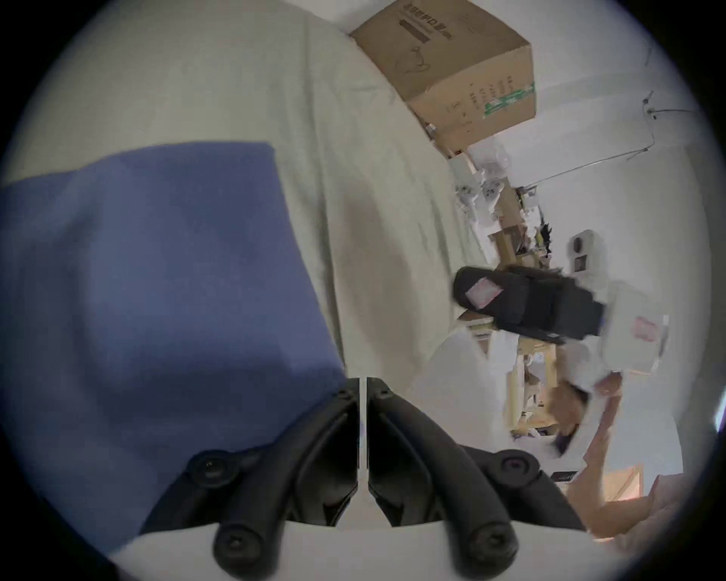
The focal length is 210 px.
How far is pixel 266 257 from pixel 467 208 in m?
0.623

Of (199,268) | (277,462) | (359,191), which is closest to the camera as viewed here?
(277,462)

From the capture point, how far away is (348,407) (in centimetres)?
8.1

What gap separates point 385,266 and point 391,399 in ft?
0.408

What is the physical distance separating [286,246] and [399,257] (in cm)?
12.2

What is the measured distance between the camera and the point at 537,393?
1.422m

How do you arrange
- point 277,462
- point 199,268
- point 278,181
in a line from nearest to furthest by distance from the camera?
point 277,462 < point 199,268 < point 278,181

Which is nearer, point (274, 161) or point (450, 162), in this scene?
point (274, 161)

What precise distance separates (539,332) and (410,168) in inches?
11.61

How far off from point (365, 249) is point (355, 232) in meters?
0.016

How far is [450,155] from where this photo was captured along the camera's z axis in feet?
2.399

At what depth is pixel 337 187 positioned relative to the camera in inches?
6.40

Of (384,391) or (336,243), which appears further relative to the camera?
(336,243)

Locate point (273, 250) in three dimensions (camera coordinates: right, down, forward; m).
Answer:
(-0.048, -0.022, 0.107)

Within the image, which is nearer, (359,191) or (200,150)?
(200,150)

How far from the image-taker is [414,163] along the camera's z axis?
1.067 feet

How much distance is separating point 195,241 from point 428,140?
25.64 inches

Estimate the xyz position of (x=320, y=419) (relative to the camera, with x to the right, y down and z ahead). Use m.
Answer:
(-0.016, 0.048, 0.071)

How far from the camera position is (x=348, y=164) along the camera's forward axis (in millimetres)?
181

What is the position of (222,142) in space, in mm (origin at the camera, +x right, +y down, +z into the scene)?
(-86, -91, 92)

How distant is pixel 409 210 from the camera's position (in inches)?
9.99

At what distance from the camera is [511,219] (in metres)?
1.303

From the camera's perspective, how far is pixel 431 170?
0.401 metres
